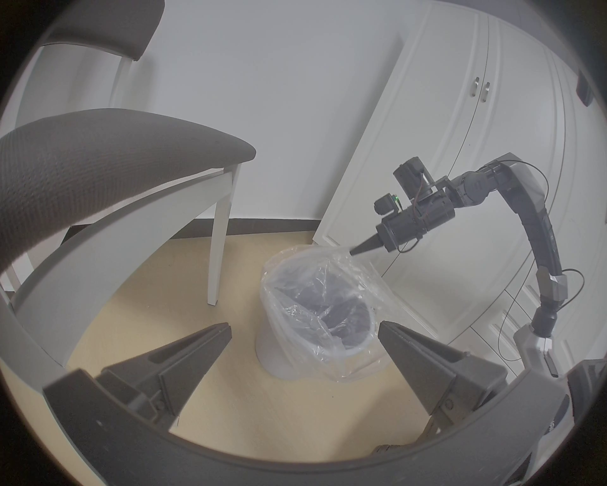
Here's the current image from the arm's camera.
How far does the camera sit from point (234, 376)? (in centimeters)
30.2 cm
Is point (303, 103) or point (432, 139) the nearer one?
Point (432, 139)
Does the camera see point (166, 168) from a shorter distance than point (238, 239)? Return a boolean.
True
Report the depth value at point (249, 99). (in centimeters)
45.0 cm
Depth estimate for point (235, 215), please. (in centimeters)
72.5 cm
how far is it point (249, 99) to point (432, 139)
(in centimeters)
67.9 cm
